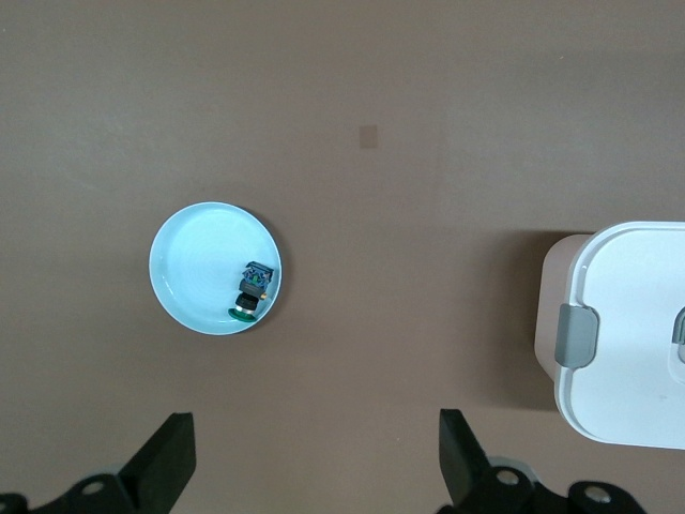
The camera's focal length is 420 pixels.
Query: How far would I have to move to get from the switch located at 252,290 to the plate located at 198,269 in a straight line?
Result: Approx. 3.6 inches
Query: What's the camera depth reading for the switch located at 252,290?
Result: Approx. 22.0 inches
Query: Check whether the distance from the camera to the plate located at 198,269 exceeds 35 inches.
Result: No
Query: how far point 577,454 from point 178,298
Result: Approx. 24.4 inches
Query: Depth estimate for point 178,298, please.
Result: Approx. 23.4 inches
Query: i need the depth for point 431,443
Result: Approx. 23.9 inches
